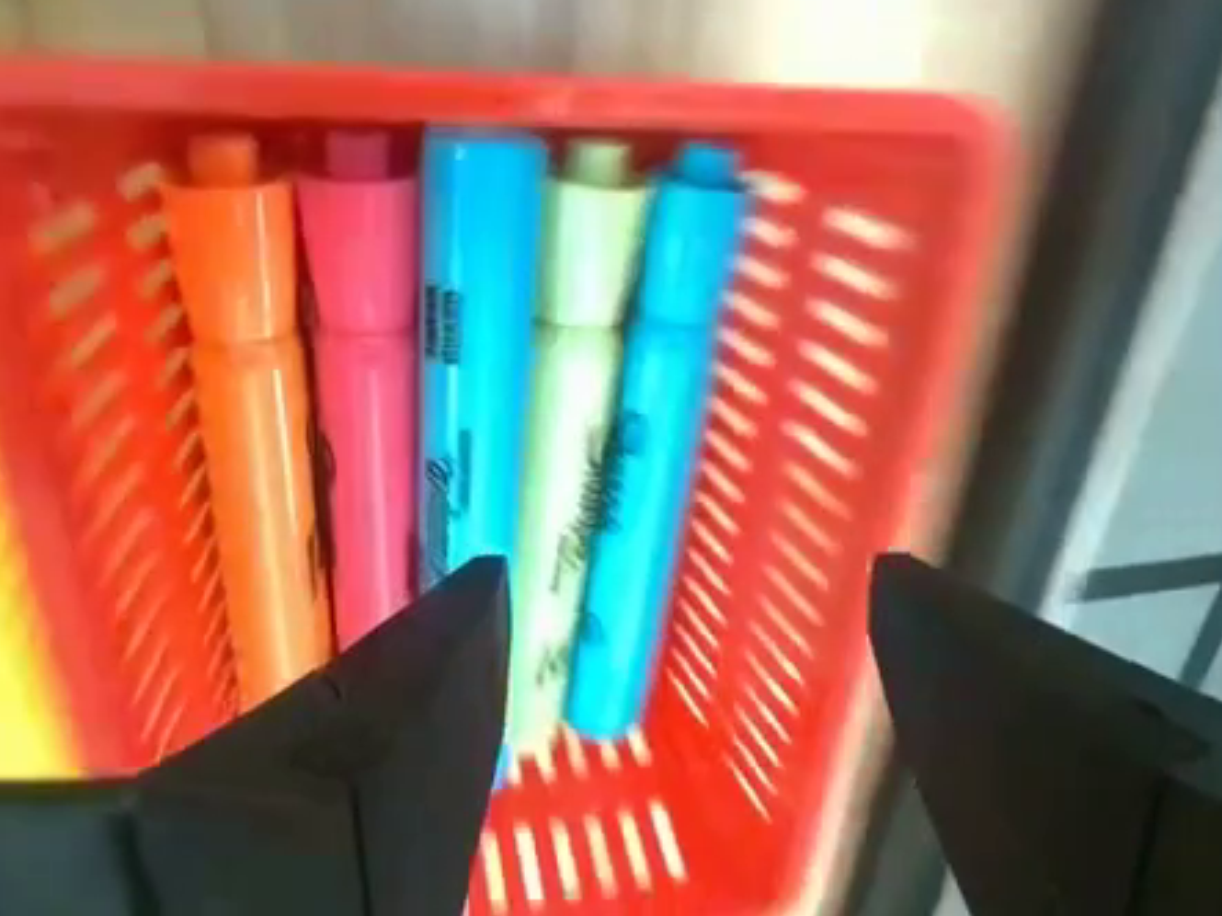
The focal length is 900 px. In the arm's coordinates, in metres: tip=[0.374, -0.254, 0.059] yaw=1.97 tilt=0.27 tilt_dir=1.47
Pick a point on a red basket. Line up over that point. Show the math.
Red basket: at (930, 368)
Going straight down, the gripper lands at: (599, 410)
Offset right in the picture ≈ 0.036 m
Offset up in the picture ≈ 0.019 m
Picture right, in the arm's axes = (cos(yaw), sin(yaw)) = (cos(1.97), sin(1.97)) = (-0.389, 0.921)
Picture up, in the arm's axes = (-sin(yaw), cos(yaw)) = (-0.921, -0.389)
Move = offset right × picture right + offset up × picture up = 0.036 × (-0.389, 0.921) + 0.019 × (-0.921, -0.389) = (-0.032, 0.026) m
Target = tip + move = (0.374, -0.254) + (-0.032, 0.026) = (0.342, -0.228) m
Length of the move = √((-0.032)² + 0.026²) = 0.041 m
Lined up before moving (within 0.02 m)? 0.041 ≥ 0.02, so no
